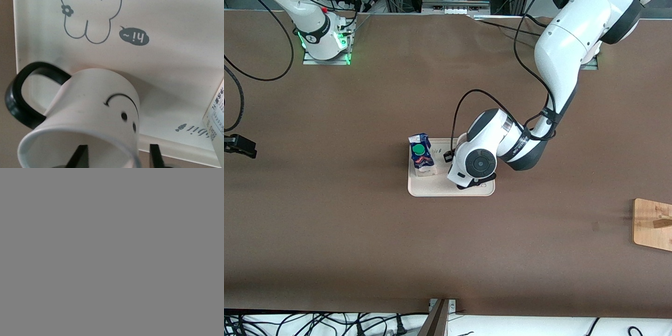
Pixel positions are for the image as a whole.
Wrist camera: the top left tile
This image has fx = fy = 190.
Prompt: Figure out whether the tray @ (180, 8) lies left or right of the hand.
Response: right

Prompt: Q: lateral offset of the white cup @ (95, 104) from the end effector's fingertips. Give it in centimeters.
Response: 1.8 to the left

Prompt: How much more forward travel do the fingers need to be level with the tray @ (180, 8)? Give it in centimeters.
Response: 1.1

